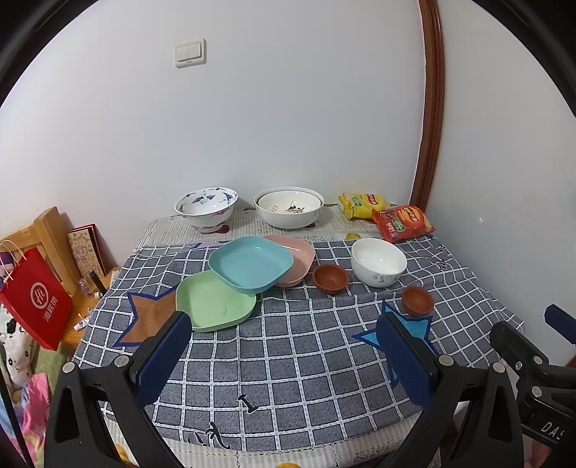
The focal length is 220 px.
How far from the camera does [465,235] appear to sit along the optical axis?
0.564 meters

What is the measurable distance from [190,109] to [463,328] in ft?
2.867

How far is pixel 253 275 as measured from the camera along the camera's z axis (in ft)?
1.338

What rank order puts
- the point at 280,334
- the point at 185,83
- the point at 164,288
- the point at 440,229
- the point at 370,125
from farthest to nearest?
the point at 440,229, the point at 370,125, the point at 185,83, the point at 164,288, the point at 280,334

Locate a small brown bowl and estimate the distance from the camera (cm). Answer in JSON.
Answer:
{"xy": [329, 277], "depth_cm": 44.2}

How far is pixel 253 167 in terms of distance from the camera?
0.647 metres

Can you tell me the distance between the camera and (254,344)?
12.93 inches

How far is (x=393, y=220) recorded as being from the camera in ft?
1.811

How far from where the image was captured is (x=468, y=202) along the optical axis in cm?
53.1

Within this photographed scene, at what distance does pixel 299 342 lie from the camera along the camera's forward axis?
1.094 feet

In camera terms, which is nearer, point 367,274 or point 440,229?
point 367,274

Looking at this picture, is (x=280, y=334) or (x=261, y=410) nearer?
(x=261, y=410)

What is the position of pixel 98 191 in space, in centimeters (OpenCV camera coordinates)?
(-67.0, -21.2, 56.7)

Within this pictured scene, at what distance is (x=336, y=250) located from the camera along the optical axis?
0.525 metres

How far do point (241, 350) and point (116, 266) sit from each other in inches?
30.33

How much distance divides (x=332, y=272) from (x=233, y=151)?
1.504ft

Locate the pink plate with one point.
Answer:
[296,257]

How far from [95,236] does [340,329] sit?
898mm

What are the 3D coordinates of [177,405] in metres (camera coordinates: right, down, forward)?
(-0.151, 0.219, 0.229)
